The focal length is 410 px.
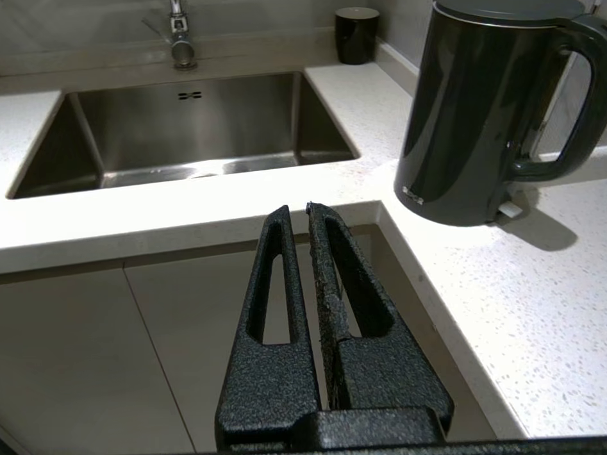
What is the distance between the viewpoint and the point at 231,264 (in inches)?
22.56

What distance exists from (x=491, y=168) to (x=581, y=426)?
0.815 ft

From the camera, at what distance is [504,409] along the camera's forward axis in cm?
34.0

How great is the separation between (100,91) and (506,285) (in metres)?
0.82

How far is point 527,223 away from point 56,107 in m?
0.81

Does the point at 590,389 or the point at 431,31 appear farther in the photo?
the point at 431,31

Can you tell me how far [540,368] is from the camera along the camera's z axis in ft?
1.19

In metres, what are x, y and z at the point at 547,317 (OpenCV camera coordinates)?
(0.229, 0.085, 0.404)

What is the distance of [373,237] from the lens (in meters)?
0.59

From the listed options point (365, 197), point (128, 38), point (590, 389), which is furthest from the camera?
point (128, 38)

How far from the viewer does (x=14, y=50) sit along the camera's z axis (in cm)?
82.9

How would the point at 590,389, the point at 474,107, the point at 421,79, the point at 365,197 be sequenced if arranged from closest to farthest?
the point at 590,389 → the point at 474,107 → the point at 421,79 → the point at 365,197

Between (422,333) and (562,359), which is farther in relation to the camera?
(422,333)

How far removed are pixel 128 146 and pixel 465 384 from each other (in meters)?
0.83

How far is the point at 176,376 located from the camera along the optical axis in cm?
72.5

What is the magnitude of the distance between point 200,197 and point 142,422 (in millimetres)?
540

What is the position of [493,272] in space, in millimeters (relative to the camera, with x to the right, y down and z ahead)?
(199, 47, 446)

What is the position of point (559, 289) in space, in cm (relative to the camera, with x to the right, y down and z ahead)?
(25.6, 6.3, 42.9)

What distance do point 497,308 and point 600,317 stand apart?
92 mm

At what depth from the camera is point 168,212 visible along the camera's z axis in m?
0.52

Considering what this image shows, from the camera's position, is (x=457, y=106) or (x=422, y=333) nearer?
(x=457, y=106)

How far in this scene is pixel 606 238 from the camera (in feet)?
1.60

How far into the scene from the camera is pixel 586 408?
0.34 meters
